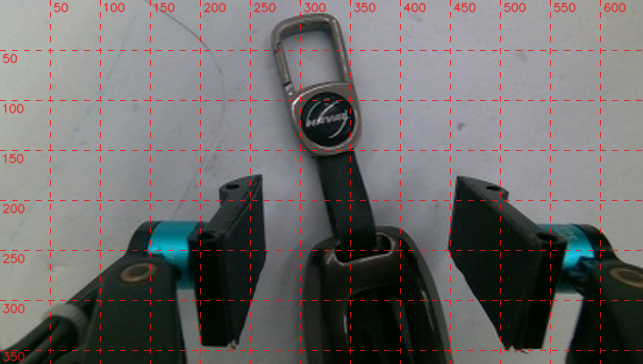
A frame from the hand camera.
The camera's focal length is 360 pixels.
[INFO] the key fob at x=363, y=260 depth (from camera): 9.8cm
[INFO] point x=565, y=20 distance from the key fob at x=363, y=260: 10.7cm
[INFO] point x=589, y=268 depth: 6.7cm
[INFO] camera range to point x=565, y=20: 12.1cm
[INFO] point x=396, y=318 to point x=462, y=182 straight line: 4.0cm
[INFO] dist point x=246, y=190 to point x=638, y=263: 13.8cm
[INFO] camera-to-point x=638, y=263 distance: 12.5cm
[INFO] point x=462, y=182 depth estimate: 9.0cm
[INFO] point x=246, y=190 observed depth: 8.5cm
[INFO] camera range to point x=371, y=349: 9.6cm
